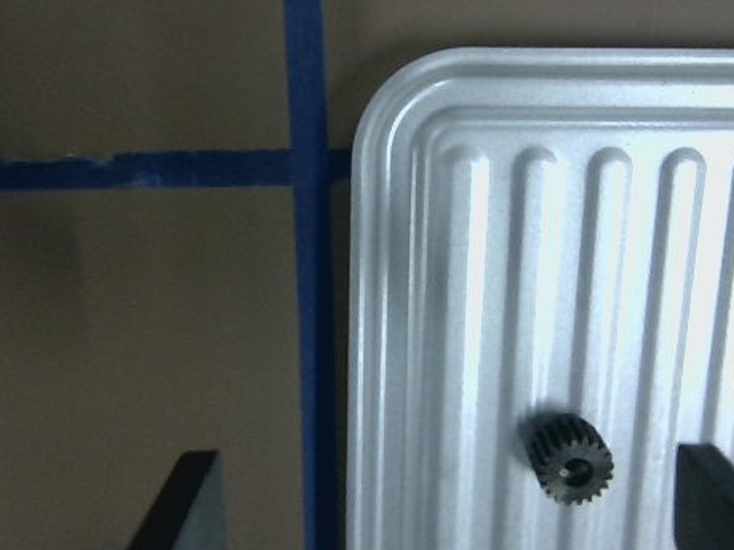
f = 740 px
Prompt: Tell me the sideways offset of the ribbed silver tray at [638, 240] relative to the end effector. Use m. Number only. Use signs: + is right.
Response: +0.057

Prompt: Do the fingers need to come up or go down in the wrist cam's view to aim at the ribbed silver tray?
Response: up

Prompt: if the hand moves 0.02 m straight ahead, does it still fall short of the ribbed silver tray
Reply YES or NO.
Response: YES

